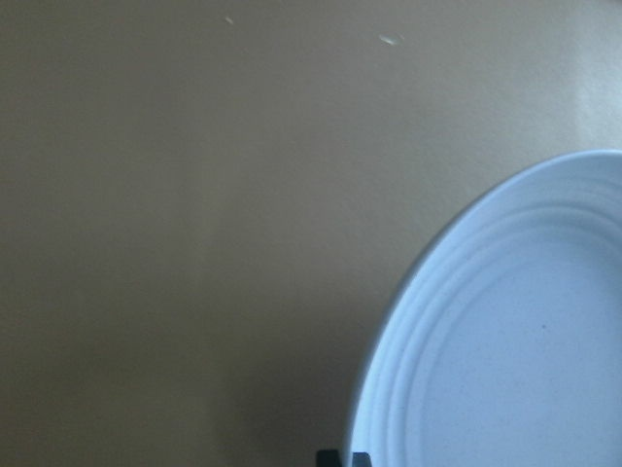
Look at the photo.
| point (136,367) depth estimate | 19.5 centimeters |
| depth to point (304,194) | 22.9 centimeters |
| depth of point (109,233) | 19.7 centimeters |
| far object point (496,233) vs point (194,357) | point (194,357) |
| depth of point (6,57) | 19.1 centimeters |
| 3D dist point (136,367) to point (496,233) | 15.8 centimeters |
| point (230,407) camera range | 20.6 centimeters |
